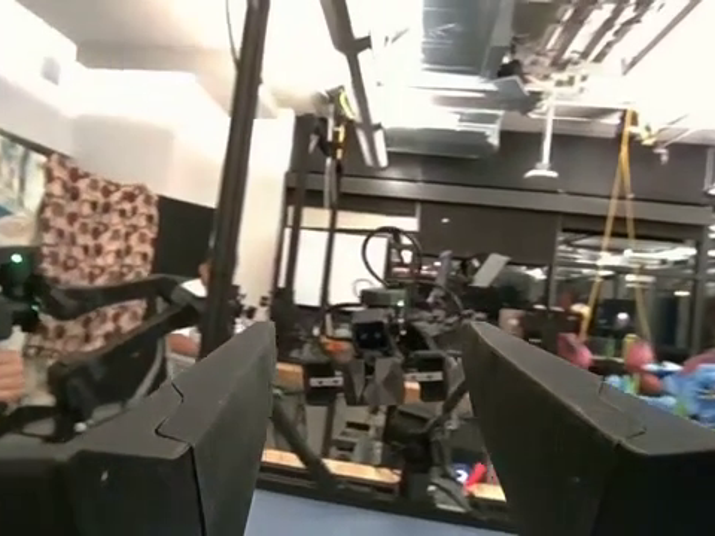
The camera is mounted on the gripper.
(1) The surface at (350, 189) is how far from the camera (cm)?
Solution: 484.8
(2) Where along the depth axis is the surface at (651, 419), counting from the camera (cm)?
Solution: 6.6
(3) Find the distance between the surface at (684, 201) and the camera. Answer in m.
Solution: 4.421
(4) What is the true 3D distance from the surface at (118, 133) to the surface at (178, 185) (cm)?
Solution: 60.6
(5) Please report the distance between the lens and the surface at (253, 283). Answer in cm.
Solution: 393.4
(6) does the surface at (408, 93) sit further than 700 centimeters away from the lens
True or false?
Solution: false
